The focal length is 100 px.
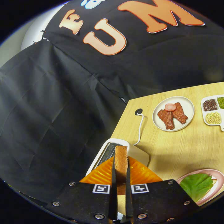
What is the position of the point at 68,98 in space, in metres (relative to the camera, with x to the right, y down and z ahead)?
(-0.394, -0.146, 0.866)

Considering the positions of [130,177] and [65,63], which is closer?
[130,177]

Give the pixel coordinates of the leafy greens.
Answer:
(196, 185)

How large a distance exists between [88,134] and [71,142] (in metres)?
0.186

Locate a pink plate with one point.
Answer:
(218, 180)

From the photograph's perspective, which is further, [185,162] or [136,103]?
[136,103]

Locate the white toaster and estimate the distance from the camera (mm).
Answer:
(134,151), 267 mm

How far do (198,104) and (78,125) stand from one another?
2.923 ft

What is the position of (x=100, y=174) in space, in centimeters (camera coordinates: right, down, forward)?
(-1.4, 7.5, 8.8)

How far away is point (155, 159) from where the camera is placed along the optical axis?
32.2 cm

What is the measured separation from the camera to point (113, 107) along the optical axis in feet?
3.475

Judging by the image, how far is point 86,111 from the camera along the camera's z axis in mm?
941

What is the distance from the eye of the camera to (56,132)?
30.13 inches

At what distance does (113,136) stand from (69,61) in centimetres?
93.1

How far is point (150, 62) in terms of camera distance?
56.2 centimetres

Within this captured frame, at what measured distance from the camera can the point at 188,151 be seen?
0.836ft

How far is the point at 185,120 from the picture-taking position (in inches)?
13.17

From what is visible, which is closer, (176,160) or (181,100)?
(176,160)

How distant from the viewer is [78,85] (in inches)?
36.27

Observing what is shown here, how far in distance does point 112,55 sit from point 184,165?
2.851 feet
